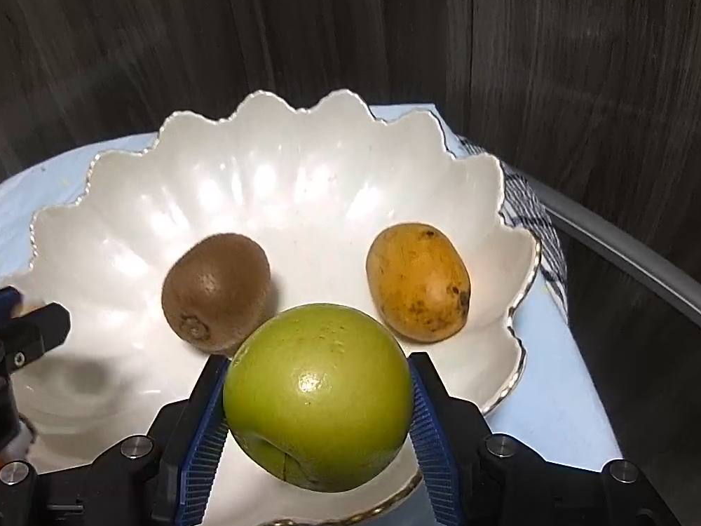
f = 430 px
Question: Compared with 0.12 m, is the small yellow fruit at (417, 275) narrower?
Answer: yes

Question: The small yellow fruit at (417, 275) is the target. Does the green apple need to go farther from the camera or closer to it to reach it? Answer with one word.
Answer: farther

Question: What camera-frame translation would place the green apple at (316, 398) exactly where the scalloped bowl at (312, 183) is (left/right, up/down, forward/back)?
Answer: 0.003 m to the left, 0.078 m up, 0.213 m forward

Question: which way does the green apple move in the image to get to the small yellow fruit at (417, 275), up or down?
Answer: up

